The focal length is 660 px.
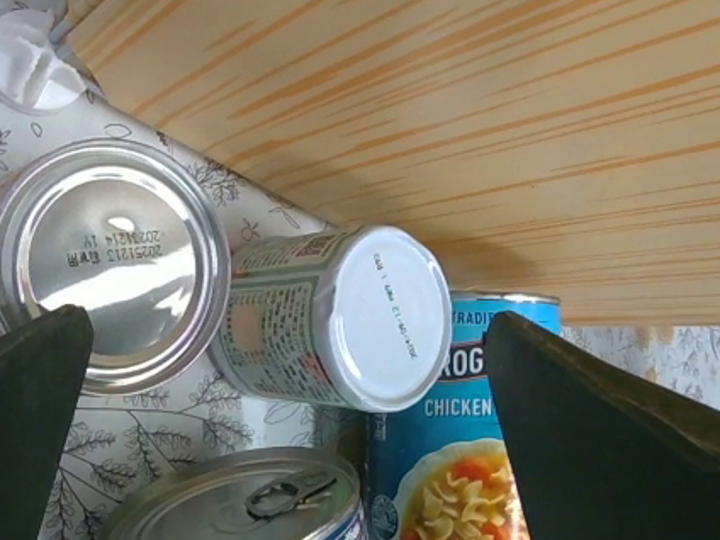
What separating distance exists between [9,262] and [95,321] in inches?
0.96

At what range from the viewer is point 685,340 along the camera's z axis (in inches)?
23.41

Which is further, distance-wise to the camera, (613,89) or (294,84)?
(294,84)

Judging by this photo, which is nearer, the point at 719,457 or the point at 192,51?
the point at 719,457

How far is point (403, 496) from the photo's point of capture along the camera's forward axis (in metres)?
0.267

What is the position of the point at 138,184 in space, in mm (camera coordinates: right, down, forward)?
(-57, -22, 163)

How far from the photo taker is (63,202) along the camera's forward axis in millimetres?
150

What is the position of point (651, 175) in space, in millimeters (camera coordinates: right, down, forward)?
(88, -29, 208)

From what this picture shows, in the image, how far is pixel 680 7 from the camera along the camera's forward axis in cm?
14.0

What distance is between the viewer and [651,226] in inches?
9.57

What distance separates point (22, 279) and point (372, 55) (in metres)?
0.104

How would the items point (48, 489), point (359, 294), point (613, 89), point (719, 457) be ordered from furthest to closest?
1. point (359, 294)
2. point (613, 89)
3. point (48, 489)
4. point (719, 457)

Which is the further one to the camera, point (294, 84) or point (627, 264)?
point (627, 264)

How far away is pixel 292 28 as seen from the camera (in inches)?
6.64

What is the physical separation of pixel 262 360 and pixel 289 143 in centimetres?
7.9

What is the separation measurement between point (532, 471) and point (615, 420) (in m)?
0.036

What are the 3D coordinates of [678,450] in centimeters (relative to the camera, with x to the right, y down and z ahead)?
(3.6, 2.0, 7.8)

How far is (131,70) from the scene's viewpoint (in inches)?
8.01

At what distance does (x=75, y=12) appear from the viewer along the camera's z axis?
0.185 metres

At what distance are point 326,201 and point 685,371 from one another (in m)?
0.441

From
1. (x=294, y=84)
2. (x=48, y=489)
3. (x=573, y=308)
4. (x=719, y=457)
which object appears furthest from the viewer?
(x=573, y=308)

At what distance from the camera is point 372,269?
22.9cm

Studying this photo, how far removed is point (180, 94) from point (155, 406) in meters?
0.115
